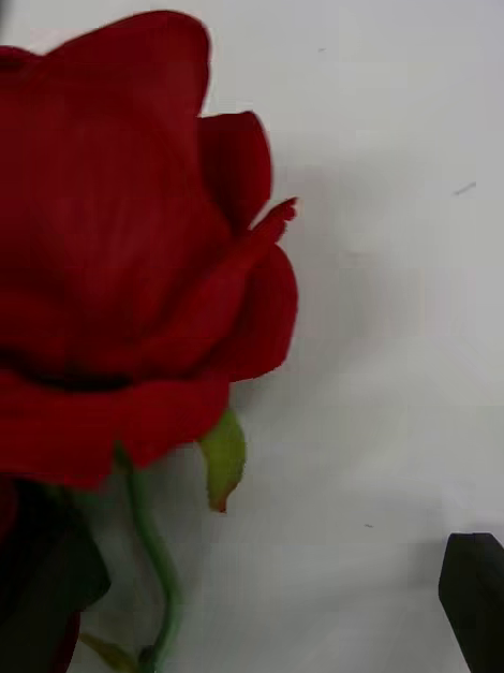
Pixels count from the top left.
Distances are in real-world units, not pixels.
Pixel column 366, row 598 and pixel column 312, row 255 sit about 3.6 inches from each other.
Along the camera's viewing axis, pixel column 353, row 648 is 4.3 inches out.
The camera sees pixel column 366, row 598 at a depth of 4.3 inches.
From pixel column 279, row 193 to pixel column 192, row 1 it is 2.4 inches.
